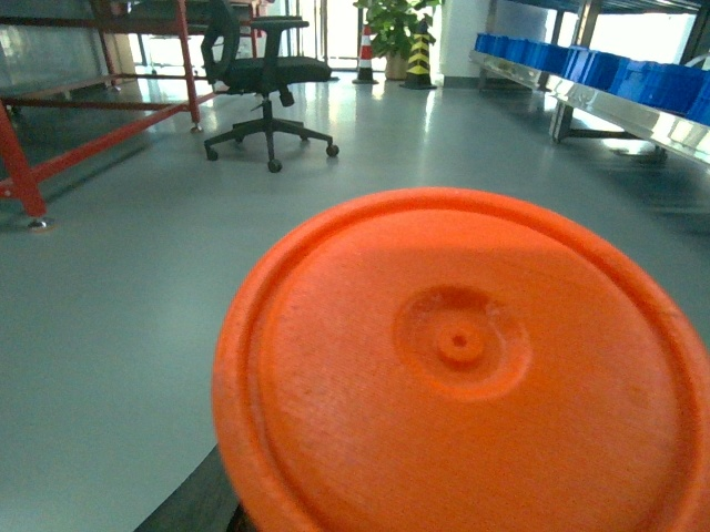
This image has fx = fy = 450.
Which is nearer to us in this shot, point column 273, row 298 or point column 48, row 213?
point column 273, row 298
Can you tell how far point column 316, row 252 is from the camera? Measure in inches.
3.1
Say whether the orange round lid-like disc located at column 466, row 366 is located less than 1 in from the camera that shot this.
No
